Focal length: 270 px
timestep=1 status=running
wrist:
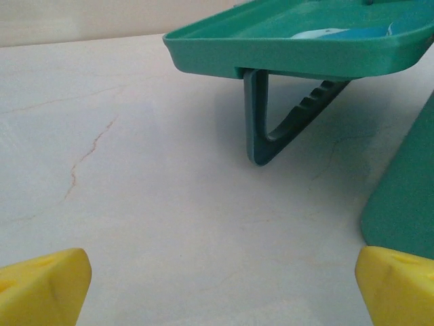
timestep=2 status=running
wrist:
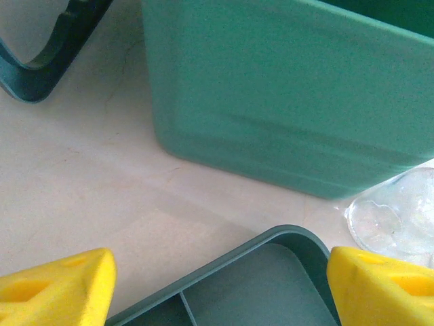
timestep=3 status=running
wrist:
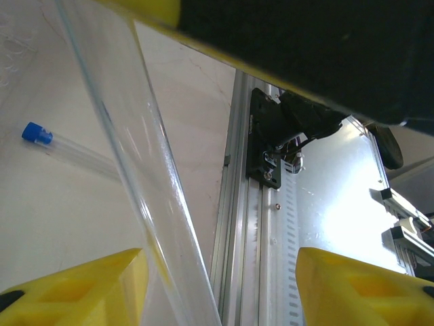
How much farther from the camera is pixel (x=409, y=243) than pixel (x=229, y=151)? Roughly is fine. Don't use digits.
twenty-six centimetres

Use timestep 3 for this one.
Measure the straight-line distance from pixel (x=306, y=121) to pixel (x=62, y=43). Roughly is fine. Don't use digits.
thirty-two centimetres

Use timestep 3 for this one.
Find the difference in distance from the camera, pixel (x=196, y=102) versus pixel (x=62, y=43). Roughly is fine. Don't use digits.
ten centimetres

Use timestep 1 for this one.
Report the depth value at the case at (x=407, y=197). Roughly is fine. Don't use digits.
twelve centimetres

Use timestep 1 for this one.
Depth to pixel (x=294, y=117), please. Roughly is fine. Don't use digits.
twenty-one centimetres

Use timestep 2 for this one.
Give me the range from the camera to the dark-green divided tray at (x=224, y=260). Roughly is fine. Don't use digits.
thirteen centimetres

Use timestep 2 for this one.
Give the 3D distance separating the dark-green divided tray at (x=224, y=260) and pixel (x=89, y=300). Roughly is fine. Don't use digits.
seven centimetres

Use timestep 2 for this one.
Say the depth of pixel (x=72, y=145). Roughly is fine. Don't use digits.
seventeen centimetres

